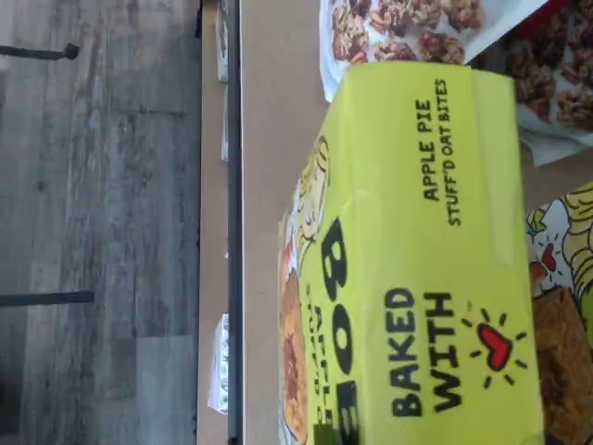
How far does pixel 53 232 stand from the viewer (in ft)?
3.200

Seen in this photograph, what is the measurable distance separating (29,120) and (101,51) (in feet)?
0.641

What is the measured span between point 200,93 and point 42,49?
11.99 inches

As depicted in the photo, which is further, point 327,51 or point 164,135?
point 164,135

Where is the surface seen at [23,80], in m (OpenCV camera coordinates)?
(-0.521, -0.283, 1.044)

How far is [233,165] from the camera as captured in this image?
1.097ft

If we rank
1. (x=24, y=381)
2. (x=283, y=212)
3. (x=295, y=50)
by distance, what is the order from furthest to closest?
(x=24, y=381)
(x=295, y=50)
(x=283, y=212)

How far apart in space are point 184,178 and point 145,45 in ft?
0.946

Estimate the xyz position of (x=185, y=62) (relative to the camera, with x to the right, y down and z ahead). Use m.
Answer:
(-0.237, -0.339, 1.121)

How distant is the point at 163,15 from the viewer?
1142 mm

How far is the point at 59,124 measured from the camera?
1.033 meters

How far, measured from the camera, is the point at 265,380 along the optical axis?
272 mm

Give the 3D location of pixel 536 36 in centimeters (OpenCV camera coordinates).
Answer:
(12.3, -10.4, 30.0)

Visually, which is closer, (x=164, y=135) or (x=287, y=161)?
(x=287, y=161)

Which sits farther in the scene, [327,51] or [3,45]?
[3,45]

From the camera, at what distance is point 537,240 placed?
0.264 m

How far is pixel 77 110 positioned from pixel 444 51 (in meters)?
0.947

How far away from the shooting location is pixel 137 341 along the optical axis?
954 mm

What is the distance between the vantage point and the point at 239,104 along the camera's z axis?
322mm

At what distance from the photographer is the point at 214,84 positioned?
3.407 feet

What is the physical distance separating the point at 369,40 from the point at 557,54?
10.0 centimetres

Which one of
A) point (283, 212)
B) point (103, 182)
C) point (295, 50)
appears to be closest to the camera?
point (283, 212)

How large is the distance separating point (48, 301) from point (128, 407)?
221 millimetres
